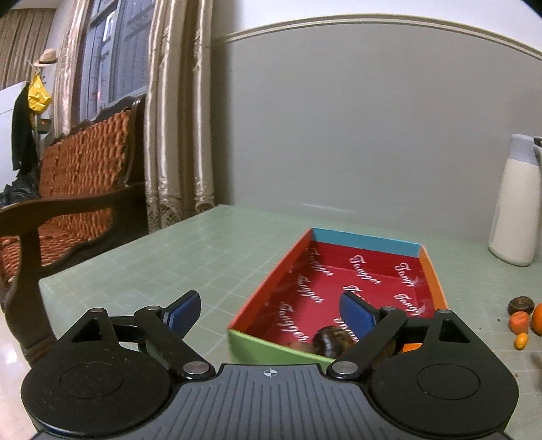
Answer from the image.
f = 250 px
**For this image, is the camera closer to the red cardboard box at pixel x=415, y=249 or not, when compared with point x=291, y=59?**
Yes

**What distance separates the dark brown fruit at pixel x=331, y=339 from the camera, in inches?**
7.1in

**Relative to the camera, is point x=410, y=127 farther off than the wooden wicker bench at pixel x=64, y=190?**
No

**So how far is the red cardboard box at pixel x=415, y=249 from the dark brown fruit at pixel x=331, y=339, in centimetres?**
21.2cm

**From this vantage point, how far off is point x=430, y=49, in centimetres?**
39.8cm

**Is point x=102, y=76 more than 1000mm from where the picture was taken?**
Yes

